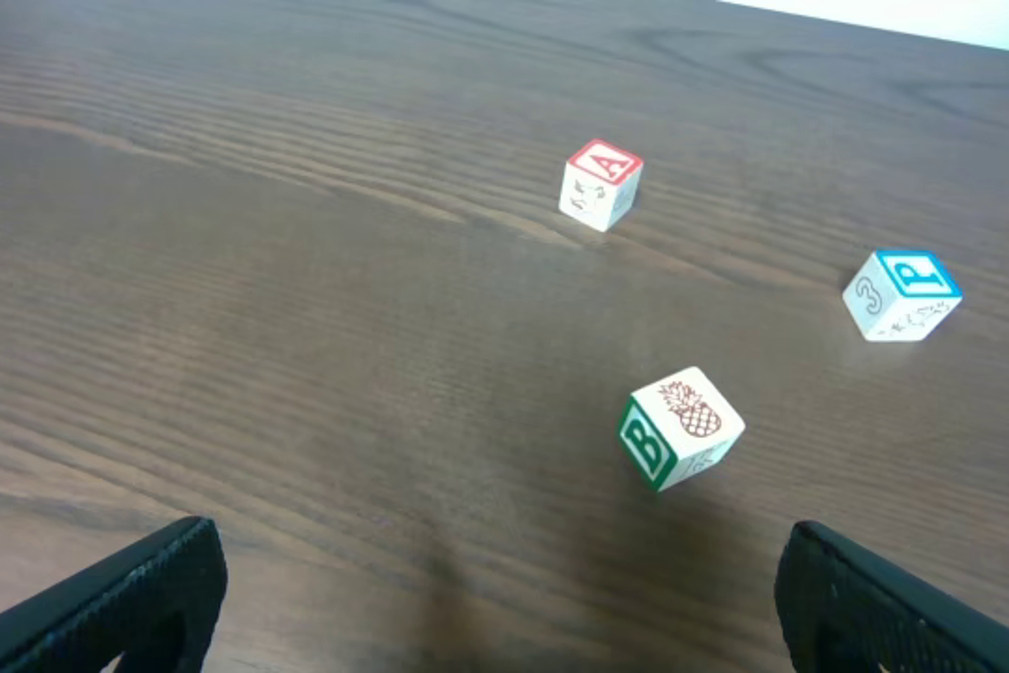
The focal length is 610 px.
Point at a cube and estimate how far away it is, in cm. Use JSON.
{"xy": [681, 423], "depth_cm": 21.1}
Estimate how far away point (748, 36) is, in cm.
47.4
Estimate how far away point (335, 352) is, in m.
0.258
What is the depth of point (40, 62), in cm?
38.6
